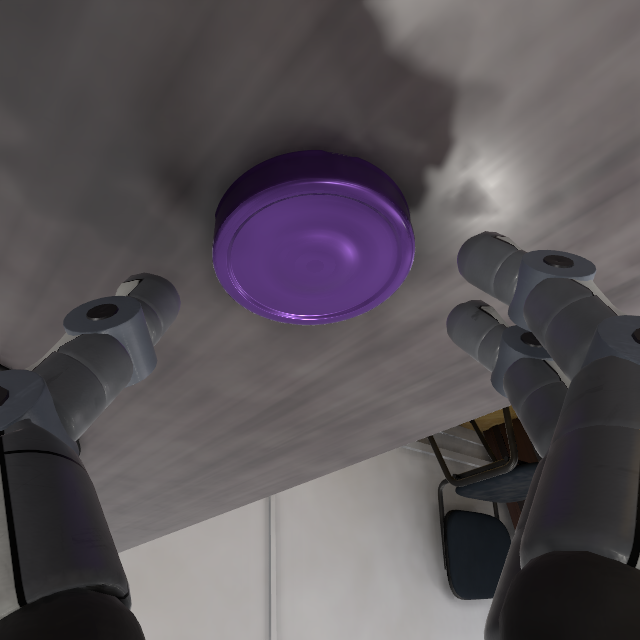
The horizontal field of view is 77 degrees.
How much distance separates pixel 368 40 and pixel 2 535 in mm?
119

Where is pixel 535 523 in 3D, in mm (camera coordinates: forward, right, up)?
(48, 26, -24)

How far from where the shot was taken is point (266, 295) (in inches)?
5.96

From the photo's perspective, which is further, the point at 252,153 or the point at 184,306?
the point at 184,306

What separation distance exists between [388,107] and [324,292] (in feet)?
0.22

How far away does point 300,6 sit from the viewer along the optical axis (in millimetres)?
92

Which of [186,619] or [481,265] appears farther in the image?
[186,619]

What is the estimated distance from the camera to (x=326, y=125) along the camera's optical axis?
0.376 ft

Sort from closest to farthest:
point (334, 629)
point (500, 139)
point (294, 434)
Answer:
point (500, 139) → point (294, 434) → point (334, 629)

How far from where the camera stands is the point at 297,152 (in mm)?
119

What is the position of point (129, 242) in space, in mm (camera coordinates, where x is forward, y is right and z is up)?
(143, -67, 27)

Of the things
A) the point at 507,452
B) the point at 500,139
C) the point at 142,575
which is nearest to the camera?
the point at 500,139

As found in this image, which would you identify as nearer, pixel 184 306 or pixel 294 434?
pixel 184 306

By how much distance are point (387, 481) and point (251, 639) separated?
81.8 cm

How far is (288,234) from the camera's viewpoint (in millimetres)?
129

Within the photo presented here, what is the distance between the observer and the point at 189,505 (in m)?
0.43

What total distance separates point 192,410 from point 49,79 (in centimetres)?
19.2

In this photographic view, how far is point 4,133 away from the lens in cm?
11.0

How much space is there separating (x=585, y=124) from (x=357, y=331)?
11.7cm

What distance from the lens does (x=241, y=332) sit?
7.51 inches

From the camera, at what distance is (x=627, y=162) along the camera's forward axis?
0.430 feet

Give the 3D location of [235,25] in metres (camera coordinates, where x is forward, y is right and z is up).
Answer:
(0.094, -0.020, 0.069)

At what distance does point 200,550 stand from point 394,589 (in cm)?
77.5
